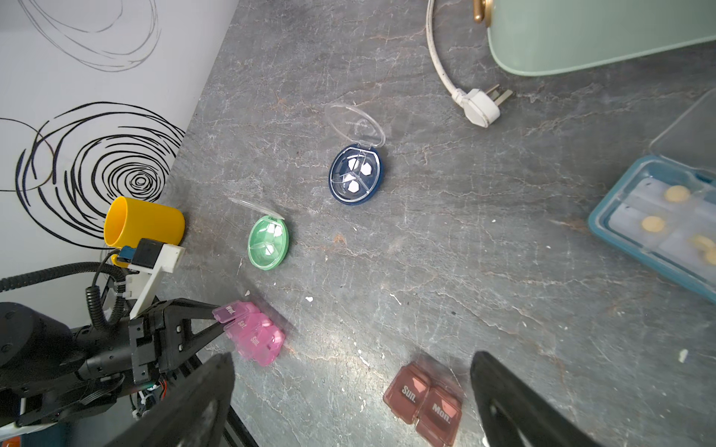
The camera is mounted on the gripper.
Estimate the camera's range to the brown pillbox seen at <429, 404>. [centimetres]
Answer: 20.9 cm
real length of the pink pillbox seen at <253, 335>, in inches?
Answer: 3.7 in
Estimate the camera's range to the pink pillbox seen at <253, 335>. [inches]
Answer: 13.1 in
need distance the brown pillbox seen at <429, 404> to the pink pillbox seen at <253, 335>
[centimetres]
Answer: 23.1 cm
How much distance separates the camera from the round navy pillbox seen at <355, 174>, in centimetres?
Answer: 31.1 cm
